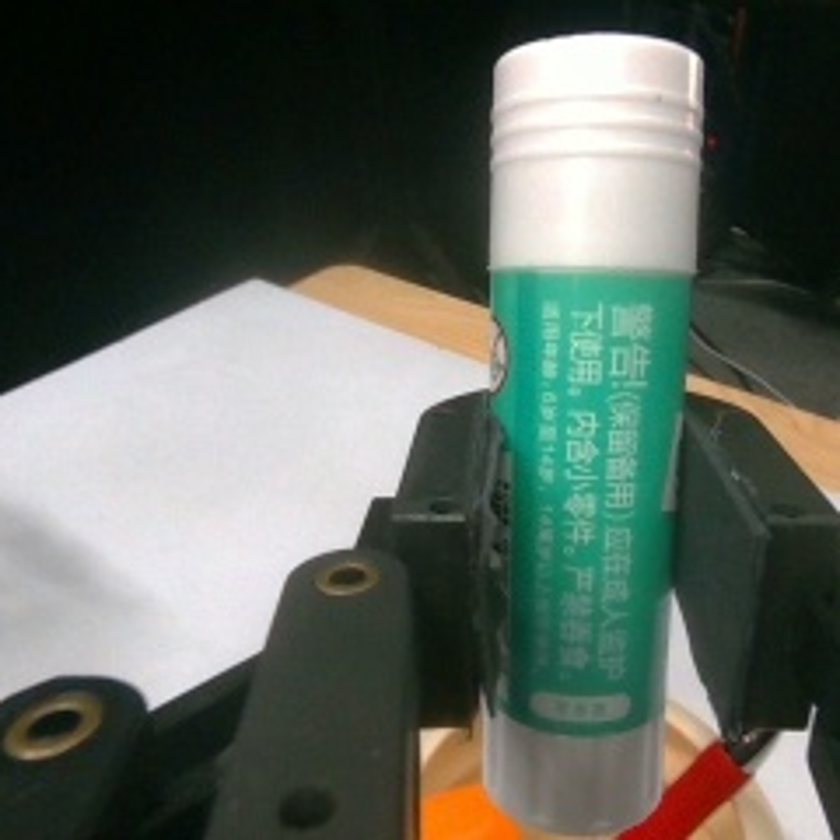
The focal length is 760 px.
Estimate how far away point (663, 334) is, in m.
0.090
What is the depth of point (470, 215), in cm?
163.4
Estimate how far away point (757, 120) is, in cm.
188.7
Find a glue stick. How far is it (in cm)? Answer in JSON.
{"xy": [596, 96], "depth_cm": 8.4}
